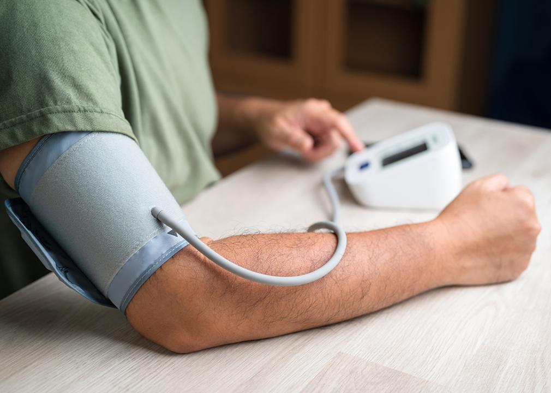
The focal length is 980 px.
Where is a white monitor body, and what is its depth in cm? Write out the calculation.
Pixel: (407, 170)
Edges: (346, 182), (460, 159)
Span in the image = √((460 - 346)² + (182 - 159)²) = 116 px
Real span ≈ 12.5 cm
Distance = focal length × real span / span in the image = 980 × 12.5 / 116 = 105.6 cm
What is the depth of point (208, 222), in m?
1.024
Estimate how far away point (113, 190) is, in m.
0.804
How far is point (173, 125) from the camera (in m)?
1.095
